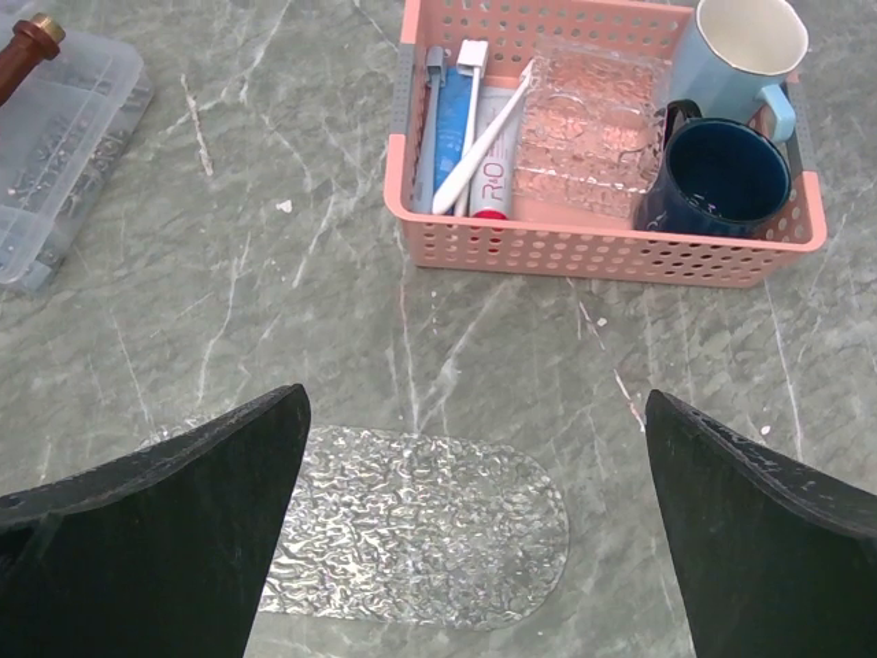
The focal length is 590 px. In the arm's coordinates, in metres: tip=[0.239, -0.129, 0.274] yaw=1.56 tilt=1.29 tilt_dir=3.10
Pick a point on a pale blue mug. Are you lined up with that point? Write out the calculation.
Pale blue mug: at (740, 54)
Spot straight below the gripper: (445, 513)
Offset right in the image ≈ 0.195 m
Offset up in the image ≈ 0.314 m
Image right, in the arm's axes = (cos(yaw), sin(yaw)) = (cos(1.56), sin(1.56)) = (0.011, 1.000)
Image up, in the arm's axes = (-sin(yaw), cos(yaw)) = (-1.000, 0.011)
Move = offset right × image right + offset up × image up = 0.195 × (0.011, 1.000) + 0.314 × (-1.000, 0.011) = (-0.312, 0.198) m
Goal = tip + move = (0.239, -0.129) + (-0.312, 0.198) = (-0.073, 0.069) m
Distance to move = √((-0.312)² + 0.198²) = 0.370 m
Lined up (within 0.02 m)? 0.370 ≥ 0.02, so no
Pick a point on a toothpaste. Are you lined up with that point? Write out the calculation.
Toothpaste: at (489, 198)
Spot straight below the gripper: (445, 513)
Offset right in the image ≈ 0.021 m
Offset up in the image ≈ 0.221 m
Image right, in the arm's axes = (cos(yaw), sin(yaw)) = (cos(1.56), sin(1.56)) = (0.011, 1.000)
Image up, in the arm's axes = (-sin(yaw), cos(yaw)) = (-1.000, 0.011)
Move = offset right × image right + offset up × image up = 0.021 × (0.011, 1.000) + 0.221 × (-1.000, 0.011) = (-0.221, 0.023) m
Goal = tip + move = (0.239, -0.129) + (-0.221, 0.023) = (0.018, -0.106) m
Distance to move = √((-0.221)² + 0.023²) = 0.222 m
Lined up (within 0.02 m)? 0.222 ≥ 0.02, so no
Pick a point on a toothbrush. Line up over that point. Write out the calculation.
Toothbrush: at (454, 188)
Spot straight below the gripper: (445, 513)
Offset right in the image ≈ -0.006 m
Offset up in the image ≈ 0.223 m
Image right, in the arm's axes = (cos(yaw), sin(yaw)) = (cos(1.56), sin(1.56)) = (0.011, 1.000)
Image up, in the arm's axes = (-sin(yaw), cos(yaw)) = (-1.000, 0.011)
Move = offset right × image right + offset up × image up = -0.006 × (0.011, 1.000) + 0.223 × (-1.000, 0.011) = (-0.223, -0.004) m
Goal = tip + move = (0.239, -0.129) + (-0.223, -0.004) = (0.016, -0.133) m
Distance to move = √((-0.223)² + (-0.004)²) = 0.223 m
Lined up already (within 0.02 m)? 0.223 ≥ 0.02, so no
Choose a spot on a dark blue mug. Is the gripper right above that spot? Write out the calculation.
Dark blue mug: at (720, 188)
Spot straight below the gripper: (445, 513)
Offset right in the image ≈ 0.200 m
Offset up in the image ≈ 0.244 m
Image right, in the arm's axes = (cos(yaw), sin(yaw)) = (cos(1.56), sin(1.56)) = (0.011, 1.000)
Image up, in the arm's axes = (-sin(yaw), cos(yaw)) = (-1.000, 0.011)
Move = offset right × image right + offset up × image up = 0.200 × (0.011, 1.000) + 0.244 × (-1.000, 0.011) = (-0.242, 0.203) m
Goal = tip + move = (0.239, -0.129) + (-0.242, 0.203) = (-0.003, 0.074) m
Distance to move = √((-0.242)² + 0.203²) = 0.316 m
Lined up (within 0.02 m)? 0.316 ≥ 0.02, so no
